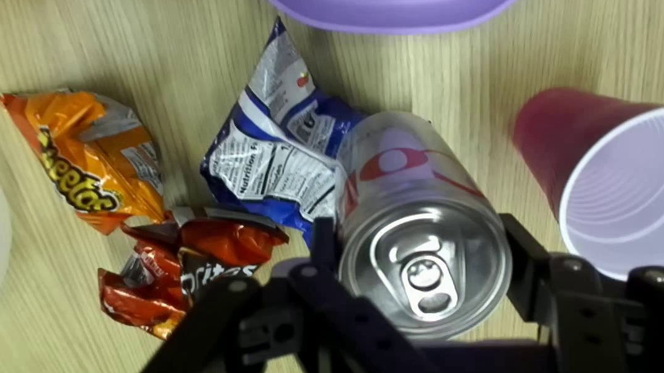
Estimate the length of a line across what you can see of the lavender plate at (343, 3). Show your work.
Actual size ~ 13.7 cm
Opposite edges: (274, 4), (510, 4)
Apparent size = 510 - 274 = 236 px
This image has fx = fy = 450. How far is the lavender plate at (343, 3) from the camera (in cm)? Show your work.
Distance = focal length * actual size / apparent size = 450 * 13.7 / 236 = 26.1 cm
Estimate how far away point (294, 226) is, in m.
0.31
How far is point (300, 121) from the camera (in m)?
0.28
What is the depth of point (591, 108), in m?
0.25
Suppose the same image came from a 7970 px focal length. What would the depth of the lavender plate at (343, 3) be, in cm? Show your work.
Distance = focal length * actual size / apparent size = 7970 * 13.7 / 236 = 462.7 cm
